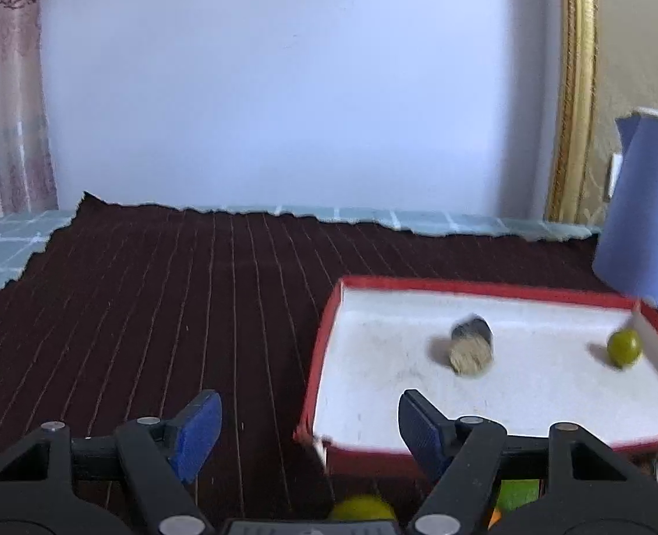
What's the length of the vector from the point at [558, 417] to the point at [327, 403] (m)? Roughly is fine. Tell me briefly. Around 0.16 meters, point to point.
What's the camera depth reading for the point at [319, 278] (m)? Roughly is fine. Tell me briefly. Roughly 0.45 meters.
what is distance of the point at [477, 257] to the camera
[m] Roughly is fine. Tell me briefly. Maybe 0.53 meters.
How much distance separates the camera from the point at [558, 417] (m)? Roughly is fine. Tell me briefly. About 0.26 meters from the camera.
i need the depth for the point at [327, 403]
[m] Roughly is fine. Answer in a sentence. It's roughly 0.27 meters from the lens.
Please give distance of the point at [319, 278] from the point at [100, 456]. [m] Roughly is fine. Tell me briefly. About 0.38 meters, straight-line.
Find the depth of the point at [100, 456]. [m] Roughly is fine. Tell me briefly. Depth: 0.08 meters.
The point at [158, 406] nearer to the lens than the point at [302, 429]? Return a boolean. False
